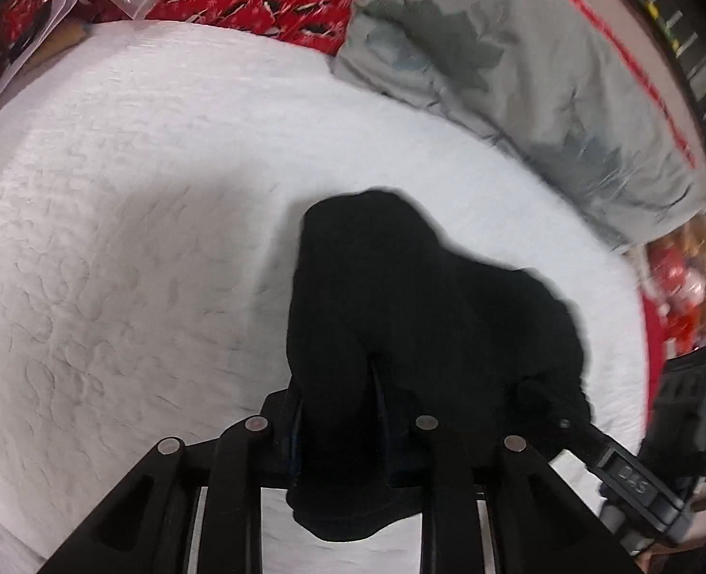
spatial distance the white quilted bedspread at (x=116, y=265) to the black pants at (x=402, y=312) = 14 cm
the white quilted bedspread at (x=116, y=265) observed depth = 11 cm
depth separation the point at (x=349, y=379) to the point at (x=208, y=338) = 2 cm
